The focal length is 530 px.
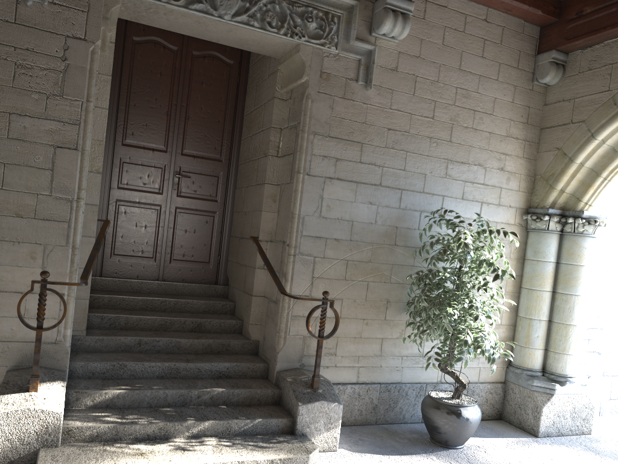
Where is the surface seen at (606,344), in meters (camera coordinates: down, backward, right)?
(0.78, -4.79, 2.67)

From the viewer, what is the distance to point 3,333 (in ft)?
9.55

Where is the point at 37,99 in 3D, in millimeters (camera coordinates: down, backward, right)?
(-846, -2884, -1467)

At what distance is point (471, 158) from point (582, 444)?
229 cm

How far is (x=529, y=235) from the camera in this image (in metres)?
4.28

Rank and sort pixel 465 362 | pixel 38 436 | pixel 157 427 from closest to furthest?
pixel 38 436 < pixel 157 427 < pixel 465 362

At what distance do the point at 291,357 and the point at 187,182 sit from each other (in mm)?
1764

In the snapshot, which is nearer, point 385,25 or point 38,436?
point 38,436

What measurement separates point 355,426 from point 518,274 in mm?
1819

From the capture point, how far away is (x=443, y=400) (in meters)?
3.58

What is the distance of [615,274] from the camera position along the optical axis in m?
4.80

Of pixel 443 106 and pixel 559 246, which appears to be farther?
pixel 559 246

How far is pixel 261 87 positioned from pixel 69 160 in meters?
1.69

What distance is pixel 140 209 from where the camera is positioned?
14.1 ft

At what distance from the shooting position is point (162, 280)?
4.38m

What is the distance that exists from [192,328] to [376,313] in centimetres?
136

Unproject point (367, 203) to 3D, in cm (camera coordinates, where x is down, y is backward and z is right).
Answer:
(-37, -374, 41)

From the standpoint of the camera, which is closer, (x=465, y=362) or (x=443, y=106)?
(x=465, y=362)

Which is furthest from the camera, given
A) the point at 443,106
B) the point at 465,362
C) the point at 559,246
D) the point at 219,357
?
the point at 559,246

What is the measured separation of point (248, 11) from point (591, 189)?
2.79 m

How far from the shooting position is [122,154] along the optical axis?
419cm

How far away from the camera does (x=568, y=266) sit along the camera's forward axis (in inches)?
162

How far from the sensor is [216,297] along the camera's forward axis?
4.50 m
